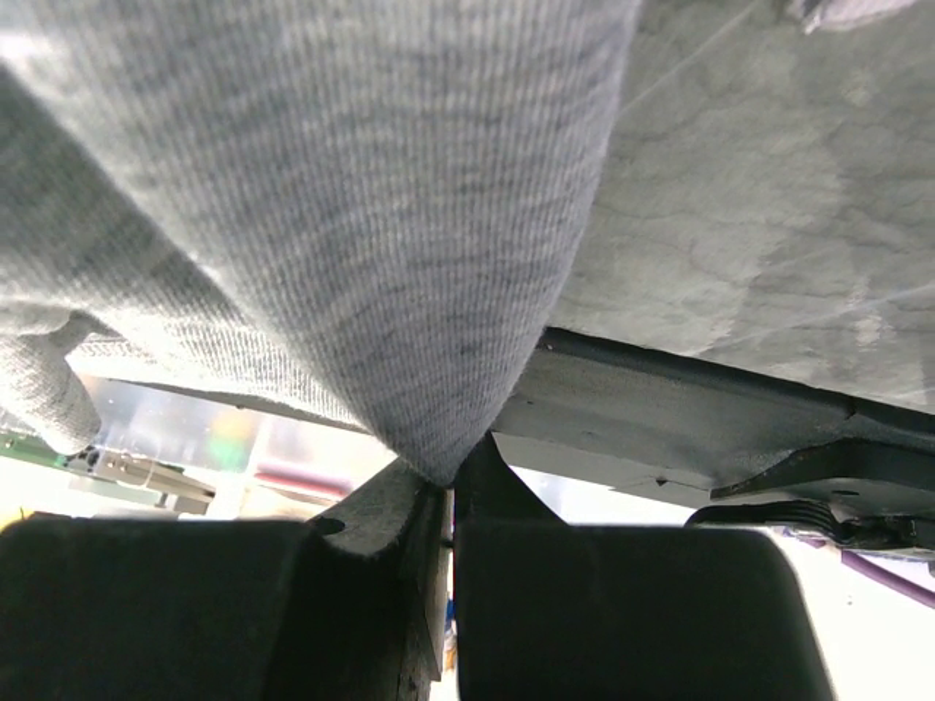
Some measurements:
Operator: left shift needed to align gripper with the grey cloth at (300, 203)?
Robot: yes
